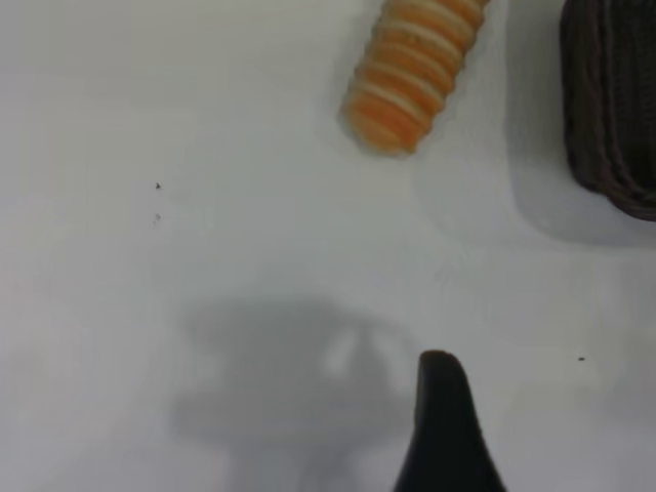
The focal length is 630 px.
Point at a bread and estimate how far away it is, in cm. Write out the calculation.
Position in the image: (404, 81)
Edge pixels: (366, 47), (454, 85)
Apparent size = sqrt((454 - 366)**2 + (85 - 47)**2) = 96 px
Actual size ~ 6.1 cm
Distance = focal length * actual size / apparent size = 630 * 6.1 / 96 = 40.0 cm
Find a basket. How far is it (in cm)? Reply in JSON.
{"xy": [607, 35], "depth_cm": 34.3}
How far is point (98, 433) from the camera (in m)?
0.39
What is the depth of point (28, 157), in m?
0.41
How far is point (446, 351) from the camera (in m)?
0.41
